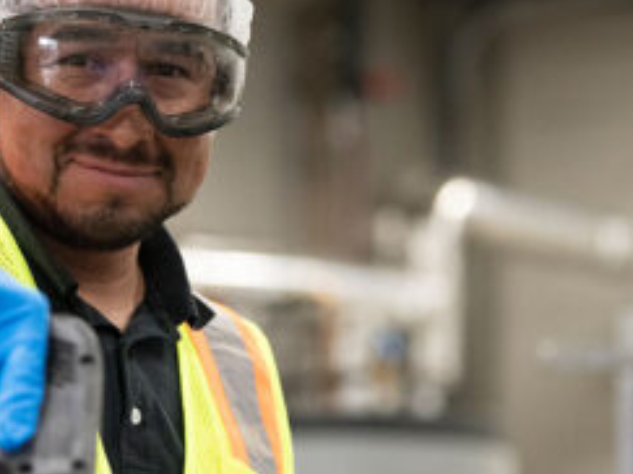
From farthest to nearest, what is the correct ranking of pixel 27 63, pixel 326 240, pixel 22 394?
pixel 326 240, pixel 27 63, pixel 22 394

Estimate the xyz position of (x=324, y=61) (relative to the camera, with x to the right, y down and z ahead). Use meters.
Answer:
(0.04, -0.81, 11.00)

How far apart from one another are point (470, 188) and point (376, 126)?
140 centimetres

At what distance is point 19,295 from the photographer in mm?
1581

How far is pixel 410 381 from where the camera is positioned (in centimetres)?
870

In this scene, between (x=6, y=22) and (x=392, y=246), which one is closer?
(x=6, y=22)

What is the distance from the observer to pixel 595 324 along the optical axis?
11.8 meters

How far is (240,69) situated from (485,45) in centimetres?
1004

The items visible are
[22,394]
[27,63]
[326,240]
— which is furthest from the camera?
[326,240]

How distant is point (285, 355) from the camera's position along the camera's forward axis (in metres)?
10.2

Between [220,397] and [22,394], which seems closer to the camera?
[22,394]

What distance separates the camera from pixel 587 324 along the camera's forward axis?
464 inches

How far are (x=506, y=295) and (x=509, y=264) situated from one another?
16 cm

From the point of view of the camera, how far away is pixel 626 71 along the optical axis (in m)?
11.8

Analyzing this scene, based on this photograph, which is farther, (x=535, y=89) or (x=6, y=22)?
(x=535, y=89)

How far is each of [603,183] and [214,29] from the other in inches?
384

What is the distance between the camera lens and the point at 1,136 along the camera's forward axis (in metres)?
2.16

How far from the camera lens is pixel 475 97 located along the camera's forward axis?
12.1m

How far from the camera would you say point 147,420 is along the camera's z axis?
2.15 m

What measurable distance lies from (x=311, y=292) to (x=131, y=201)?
22.5ft

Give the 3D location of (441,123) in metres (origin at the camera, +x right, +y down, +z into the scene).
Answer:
(0.63, -0.57, 11.96)

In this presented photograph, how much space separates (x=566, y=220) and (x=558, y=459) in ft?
5.19

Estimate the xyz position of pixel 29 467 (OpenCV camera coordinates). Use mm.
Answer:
(-186, 149, 1534)
